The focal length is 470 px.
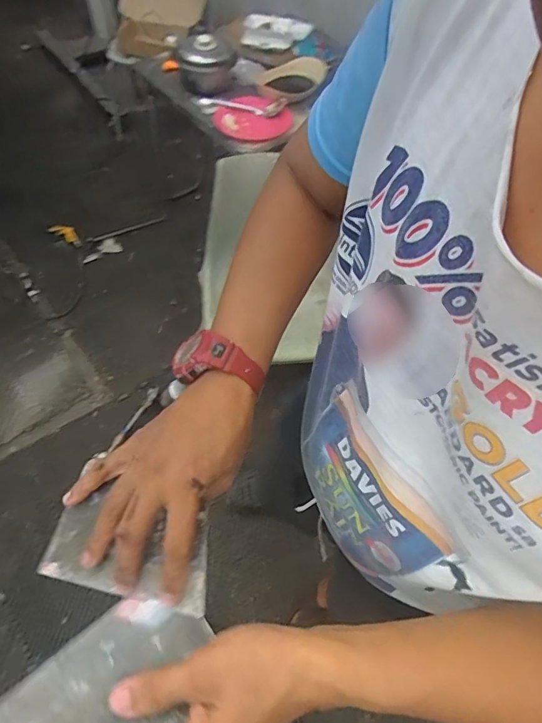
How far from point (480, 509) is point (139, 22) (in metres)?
2.67

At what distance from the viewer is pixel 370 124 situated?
0.32 m

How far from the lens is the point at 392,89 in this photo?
29.4 cm

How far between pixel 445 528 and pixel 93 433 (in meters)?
1.42

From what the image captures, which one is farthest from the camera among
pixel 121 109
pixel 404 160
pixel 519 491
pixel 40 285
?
pixel 121 109

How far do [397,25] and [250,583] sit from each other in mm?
1346

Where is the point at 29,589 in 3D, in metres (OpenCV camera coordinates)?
(-0.666, 0.630, 1.289)

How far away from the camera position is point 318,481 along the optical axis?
47.6 cm

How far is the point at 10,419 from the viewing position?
5.042ft

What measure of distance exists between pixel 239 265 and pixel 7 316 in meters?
1.68

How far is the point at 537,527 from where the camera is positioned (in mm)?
253

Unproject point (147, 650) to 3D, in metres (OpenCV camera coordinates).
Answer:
(-0.089, 0.208, 0.336)

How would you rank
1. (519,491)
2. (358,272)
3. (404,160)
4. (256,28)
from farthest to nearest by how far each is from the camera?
1. (256,28)
2. (358,272)
3. (404,160)
4. (519,491)

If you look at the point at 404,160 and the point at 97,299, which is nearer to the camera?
the point at 404,160

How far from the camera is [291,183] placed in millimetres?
438

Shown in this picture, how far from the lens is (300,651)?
306 millimetres

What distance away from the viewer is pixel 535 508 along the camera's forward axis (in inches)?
9.80

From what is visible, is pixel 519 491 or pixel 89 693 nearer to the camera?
pixel 519 491

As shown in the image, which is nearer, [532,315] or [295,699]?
[532,315]

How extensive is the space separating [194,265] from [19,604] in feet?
4.41

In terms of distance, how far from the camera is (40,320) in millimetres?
1802

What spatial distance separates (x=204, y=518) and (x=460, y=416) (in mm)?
212

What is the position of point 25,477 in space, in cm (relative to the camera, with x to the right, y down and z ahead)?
(-75.8, 35.6, 144.2)
